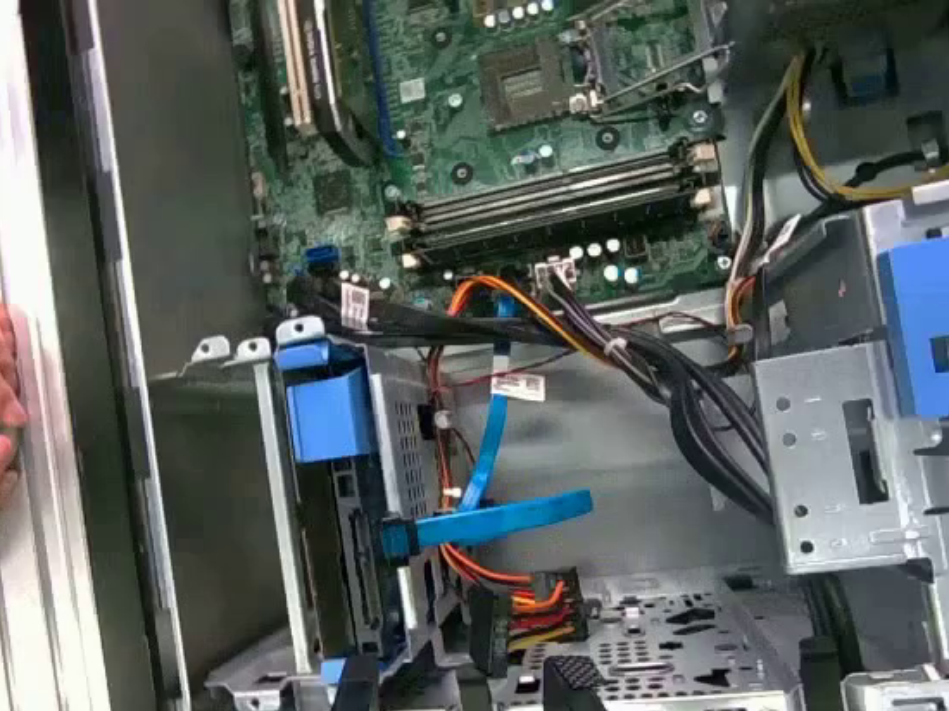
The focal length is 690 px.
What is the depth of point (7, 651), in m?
0.469
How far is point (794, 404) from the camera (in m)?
0.191
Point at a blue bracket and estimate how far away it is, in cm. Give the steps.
Location: (929, 285)
Edges: (927, 240), (927, 418)
Apparent span = 418 - 240 = 178 px
True span ≈ 4.6 cm
Distance from the camera = focal length · true span / apparent span = 690 · 4.6 / 178 = 17.8 cm
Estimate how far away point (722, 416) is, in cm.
27.2
